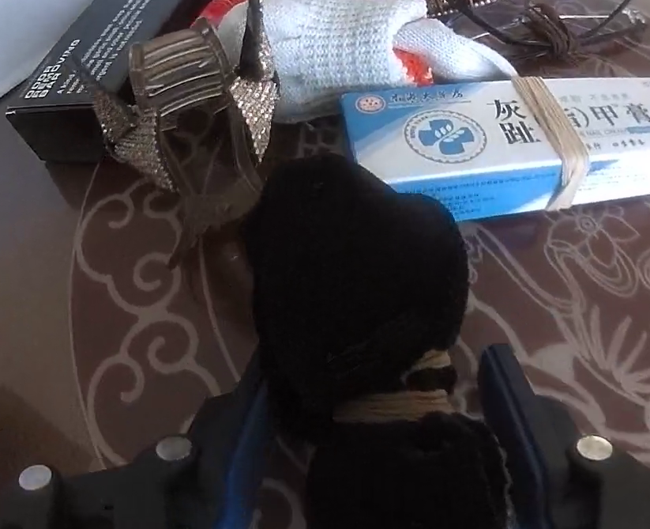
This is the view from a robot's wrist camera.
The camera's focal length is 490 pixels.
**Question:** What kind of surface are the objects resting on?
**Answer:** They are on a brown surface with pale swirl and flower patterns.

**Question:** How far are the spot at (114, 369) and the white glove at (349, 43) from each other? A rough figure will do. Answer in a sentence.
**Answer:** The vector from the spot at (114, 369) to the white glove at (349, 43) has a length of 13 cm.

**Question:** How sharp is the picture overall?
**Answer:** Somewhat soft and blurry

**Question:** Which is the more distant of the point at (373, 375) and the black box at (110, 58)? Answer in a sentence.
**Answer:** In terms of distance to the camera, between the point at (373, 375) and the black box at (110, 58) the larger belongs to the black box.

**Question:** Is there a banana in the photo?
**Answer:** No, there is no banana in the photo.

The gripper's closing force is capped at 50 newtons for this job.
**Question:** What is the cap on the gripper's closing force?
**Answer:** 50 newtons

